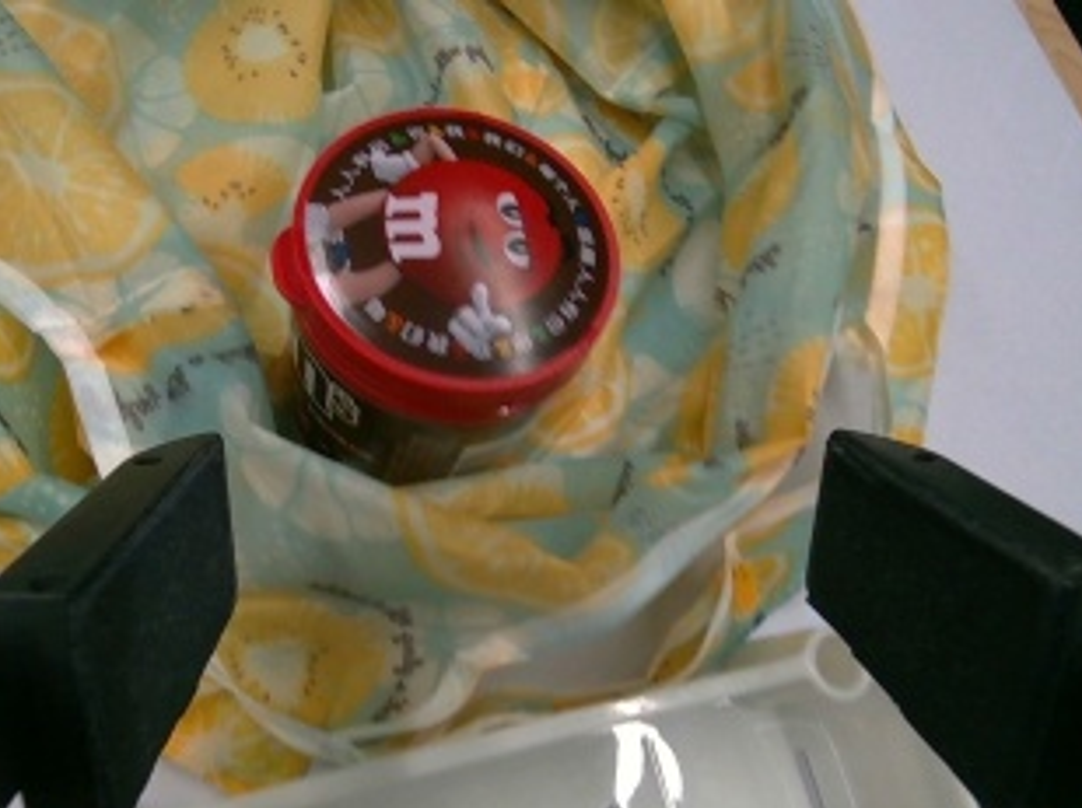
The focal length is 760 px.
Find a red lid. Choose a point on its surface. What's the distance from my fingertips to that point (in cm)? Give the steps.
Where the fingertips would meet: pixel (513, 477), depth ~ 11.2 cm
Red lid: pixel (446, 253), depth ~ 14.0 cm
Forward = object depth - fingertip depth = 14.0 - 11.2 = 2.8 cm
Right of the fingertips ~ -1.0 cm
Down from the fingertips ~ -3.9 cm
Straight-line distance = sqrt(forward**2 + right**2 + down**2) = sqrt(2.8**2 + (-1.0)**2 + (-3.9)**2) = 4.9 cm
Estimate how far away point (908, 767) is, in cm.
18.0
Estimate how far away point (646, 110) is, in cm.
24.3
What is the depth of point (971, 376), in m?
0.262
